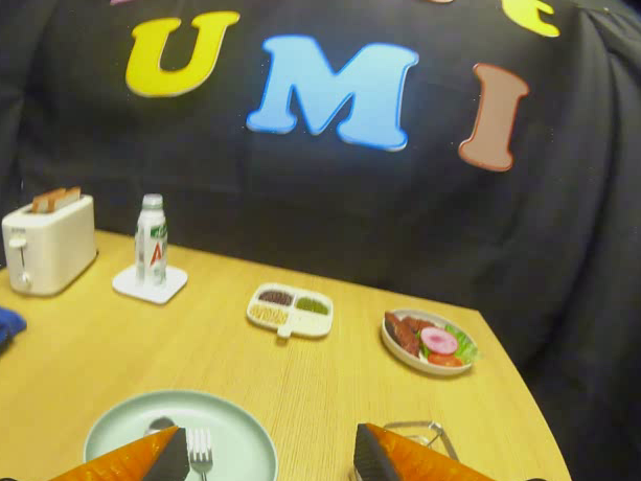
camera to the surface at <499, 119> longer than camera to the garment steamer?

no garment steamer in this image

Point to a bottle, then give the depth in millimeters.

<152, 239>, 575 millimetres

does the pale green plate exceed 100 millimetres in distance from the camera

yes

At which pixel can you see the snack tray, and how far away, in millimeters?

<290, 311>, 627 millimetres

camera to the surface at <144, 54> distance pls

724 millimetres

